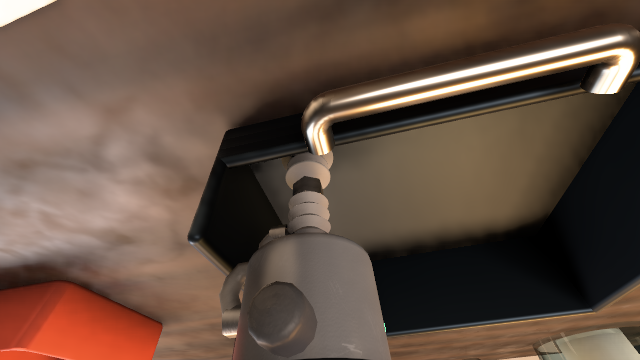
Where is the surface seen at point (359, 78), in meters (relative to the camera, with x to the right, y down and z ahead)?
(0.016, -0.042, 0.106)

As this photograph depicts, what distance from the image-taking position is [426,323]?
0.16 meters

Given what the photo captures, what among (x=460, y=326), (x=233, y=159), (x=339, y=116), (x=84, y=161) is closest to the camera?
(x=339, y=116)

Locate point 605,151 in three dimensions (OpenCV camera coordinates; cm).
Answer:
(13.7, -1.4, 12.4)

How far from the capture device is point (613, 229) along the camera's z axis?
12.7 centimetres

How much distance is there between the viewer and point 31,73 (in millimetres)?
98

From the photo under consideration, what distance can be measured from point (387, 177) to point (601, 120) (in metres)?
0.10

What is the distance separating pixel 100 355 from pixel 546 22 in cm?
36.4

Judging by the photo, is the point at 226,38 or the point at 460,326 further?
the point at 460,326

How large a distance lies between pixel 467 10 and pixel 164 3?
0.10 meters

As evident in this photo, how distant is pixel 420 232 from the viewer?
175 mm

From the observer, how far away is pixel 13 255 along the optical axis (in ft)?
0.60

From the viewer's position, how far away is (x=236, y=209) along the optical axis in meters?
0.10

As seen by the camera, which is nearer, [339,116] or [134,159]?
[339,116]

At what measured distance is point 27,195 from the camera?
143 mm

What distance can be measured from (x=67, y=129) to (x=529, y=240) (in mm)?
279

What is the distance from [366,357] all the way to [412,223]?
0.408 ft

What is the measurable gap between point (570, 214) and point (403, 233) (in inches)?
3.73

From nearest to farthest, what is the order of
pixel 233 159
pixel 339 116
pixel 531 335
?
pixel 339 116 → pixel 233 159 → pixel 531 335

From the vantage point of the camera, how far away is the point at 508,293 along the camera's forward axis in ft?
0.54

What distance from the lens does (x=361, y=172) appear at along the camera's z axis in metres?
0.13

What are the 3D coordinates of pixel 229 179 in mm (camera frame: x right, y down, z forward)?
(-36, 0, 103)

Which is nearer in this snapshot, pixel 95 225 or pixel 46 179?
pixel 46 179
